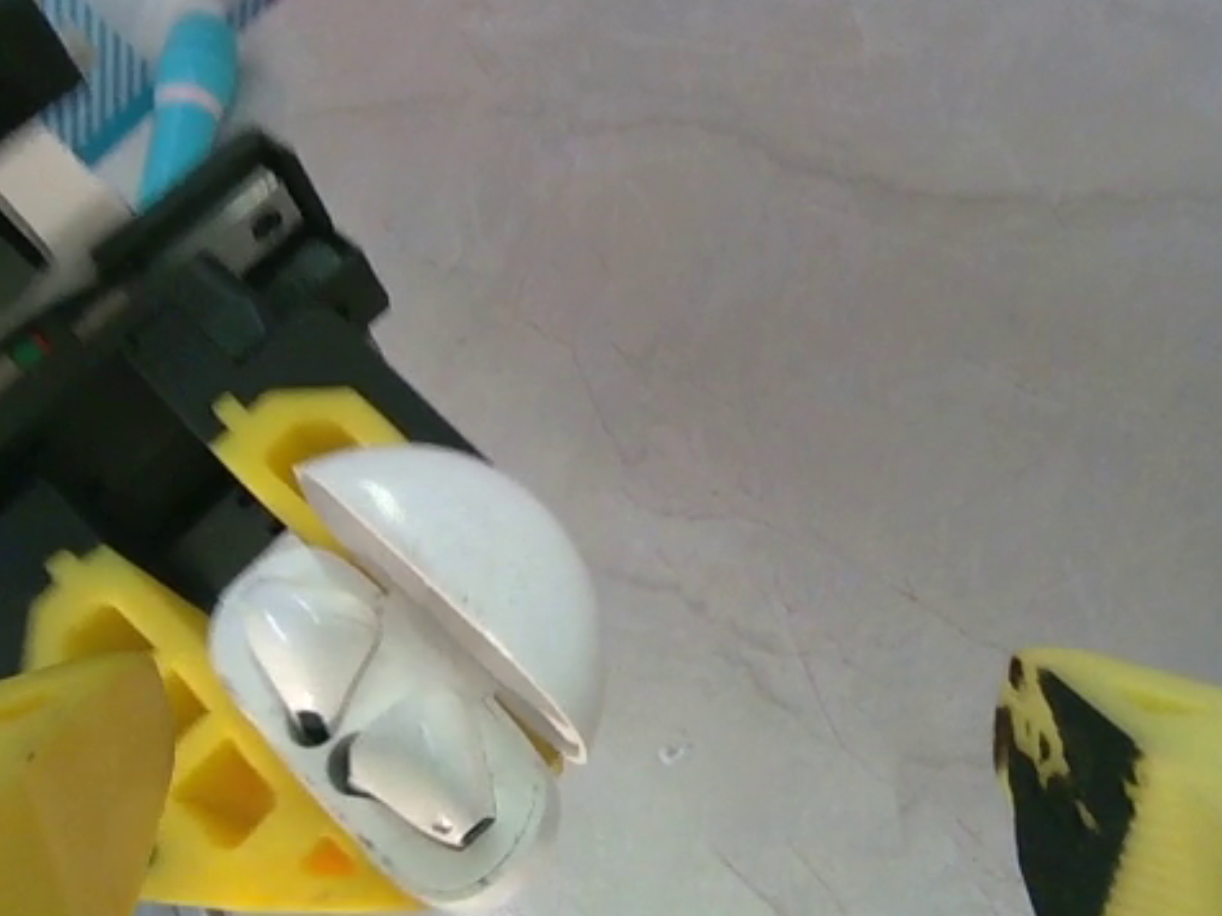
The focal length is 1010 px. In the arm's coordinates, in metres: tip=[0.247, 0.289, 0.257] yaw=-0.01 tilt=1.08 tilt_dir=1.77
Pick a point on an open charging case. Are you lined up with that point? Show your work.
Open charging case: at (464, 587)
Going straight down, the gripper lands at: (893, 886)
Gap right in the picture: about -0.014 m
Gap up in the picture: about 0.013 m
Picture right, in the arm's axes = (cos(yaw), sin(yaw)) = (cos(-0.01), sin(-0.01)) = (1.000, -0.010)
Picture up, in the arm's axes = (-sin(yaw), cos(yaw)) = (0.010, 1.000)
Move = gap right * picture right + gap up * picture up = -0.014 * (1.000, -0.010) + 0.013 * (0.010, 1.000) = (-0.014, 0.013) m
New position = tip + move = (0.247, 0.289) + (-0.014, 0.013) = (0.233, 0.302) m
Length of the move = sqrt((-0.014)^2 + 0.013^2) = 0.019 m
Lined up (within 0.02 m)? 0.019 < 0.02, so yes
